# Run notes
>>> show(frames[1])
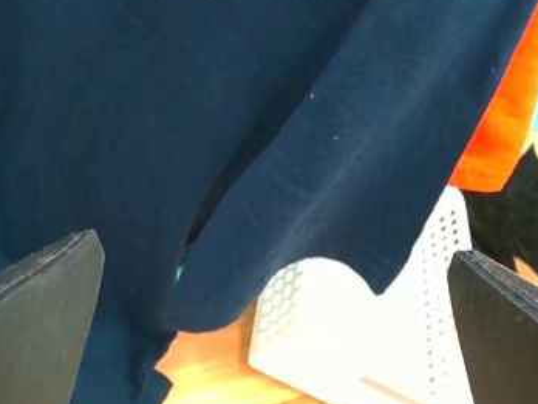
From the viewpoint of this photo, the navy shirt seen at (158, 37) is 28.0 cm away.
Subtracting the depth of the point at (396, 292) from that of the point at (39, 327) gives -51.3 cm.
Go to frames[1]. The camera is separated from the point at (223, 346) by 52.0 cm.
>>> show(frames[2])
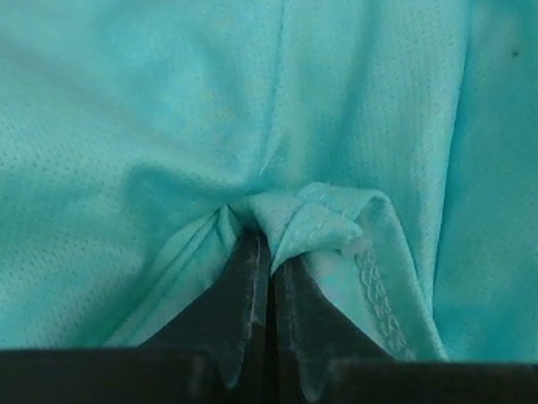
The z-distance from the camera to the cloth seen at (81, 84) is 12.5 cm.
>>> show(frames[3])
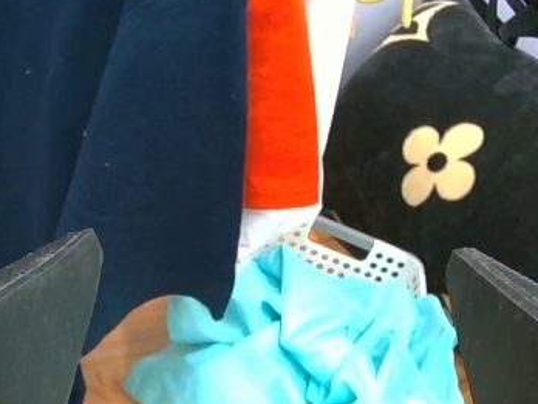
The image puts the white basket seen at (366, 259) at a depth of 75.0 cm.
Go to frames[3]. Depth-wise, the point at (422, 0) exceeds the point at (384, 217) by 13.1 cm.
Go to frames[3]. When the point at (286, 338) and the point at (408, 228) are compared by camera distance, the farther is the point at (408, 228).
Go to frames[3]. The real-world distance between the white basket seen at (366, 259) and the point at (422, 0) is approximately 41.5 cm.
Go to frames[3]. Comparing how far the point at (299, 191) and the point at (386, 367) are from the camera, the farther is the point at (386, 367).
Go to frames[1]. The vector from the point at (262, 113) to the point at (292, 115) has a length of 3.3 cm.
